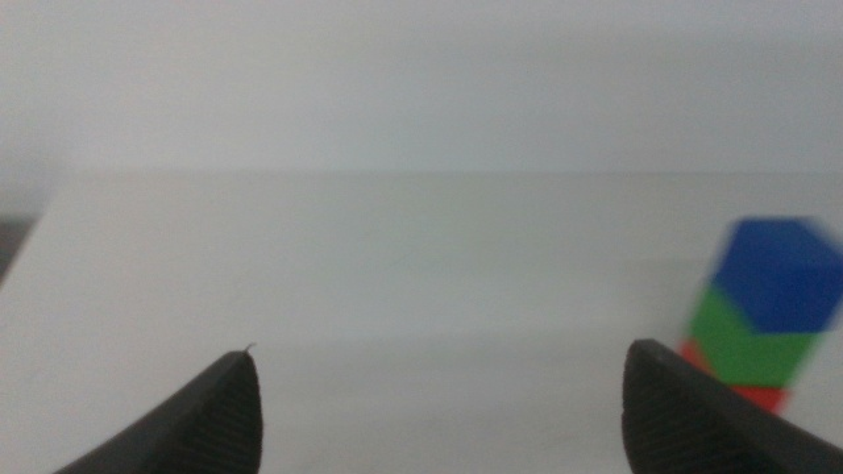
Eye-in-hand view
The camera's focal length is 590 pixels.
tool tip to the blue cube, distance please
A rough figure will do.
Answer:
approximately 280 mm
